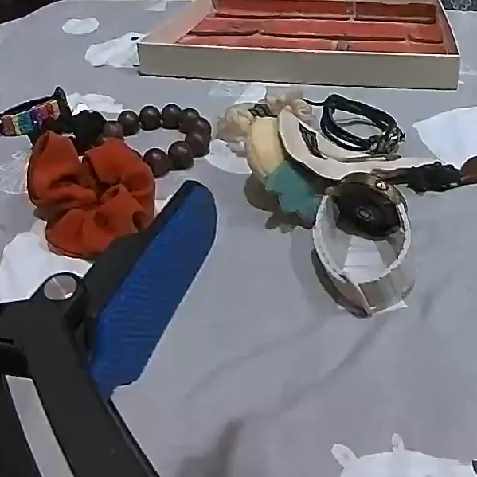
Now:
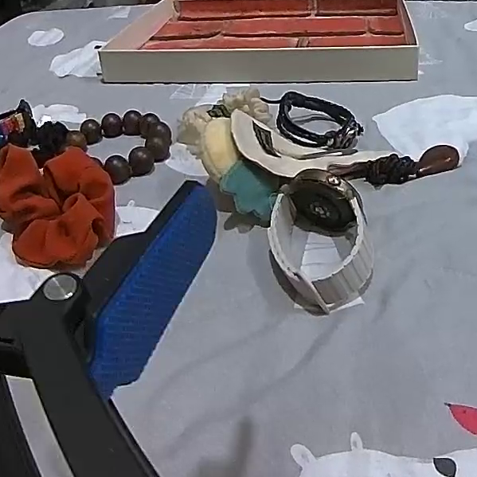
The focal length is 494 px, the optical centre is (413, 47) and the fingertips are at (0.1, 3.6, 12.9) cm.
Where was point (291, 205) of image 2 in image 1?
[334, 207]
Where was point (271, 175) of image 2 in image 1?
[317, 177]
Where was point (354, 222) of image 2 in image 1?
[399, 227]
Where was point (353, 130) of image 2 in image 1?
[395, 136]
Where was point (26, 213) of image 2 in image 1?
[64, 202]
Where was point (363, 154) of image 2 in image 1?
[406, 161]
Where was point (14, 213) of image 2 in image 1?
[50, 201]
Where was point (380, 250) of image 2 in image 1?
[423, 255]
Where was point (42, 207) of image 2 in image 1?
[80, 196]
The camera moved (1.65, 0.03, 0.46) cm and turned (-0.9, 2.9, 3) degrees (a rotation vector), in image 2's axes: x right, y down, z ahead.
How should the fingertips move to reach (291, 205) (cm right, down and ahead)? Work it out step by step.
In image 1: (334, 207)
Lens distortion: too large to triangulate
Estimated depth ≈ 27.5 cm
Right of the camera ≈ -7.2 cm
Down from the camera ≈ 9.3 cm
Offset = (right, down, depth) − fingertips = (-7.2, 9.3, 27.5) − (0.1, 3.6, 12.9) = (-7.3, 5.7, 14.6) cm
Between the fingers? no
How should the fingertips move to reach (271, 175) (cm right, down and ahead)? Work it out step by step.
In image 1: (317, 177)
Lens distortion: too large to triangulate
Estimated depth ≈ 28.3 cm
Right of the camera ≈ -8.6 cm
Down from the camera ≈ 7.8 cm
Offset = (right, down, depth) − fingertips = (-8.6, 7.8, 28.3) − (0.1, 3.6, 12.9) = (-8.7, 4.2, 15.4) cm
Between the fingers? no
